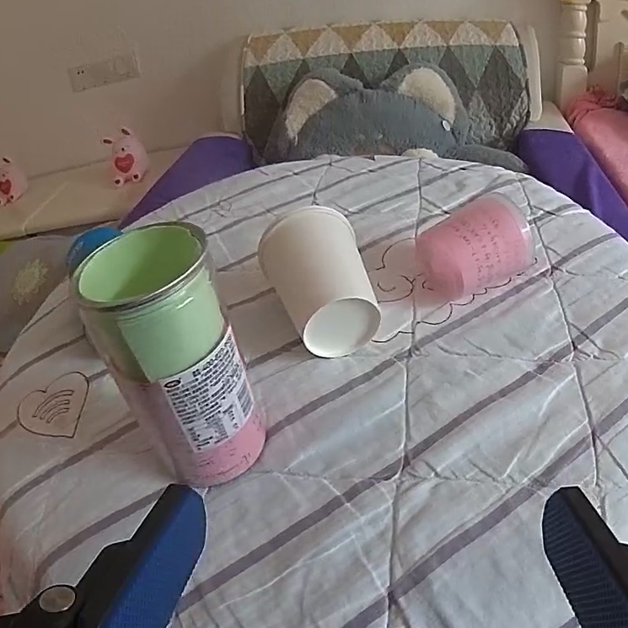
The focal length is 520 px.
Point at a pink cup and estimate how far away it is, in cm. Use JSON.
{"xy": [470, 247], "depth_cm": 34.4}
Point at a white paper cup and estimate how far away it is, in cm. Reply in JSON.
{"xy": [320, 289], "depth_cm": 31.9}
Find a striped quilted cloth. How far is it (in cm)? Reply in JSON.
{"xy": [466, 422], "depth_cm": 29.1}
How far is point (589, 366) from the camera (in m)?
0.315
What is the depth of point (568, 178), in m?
0.835
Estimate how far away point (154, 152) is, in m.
1.380
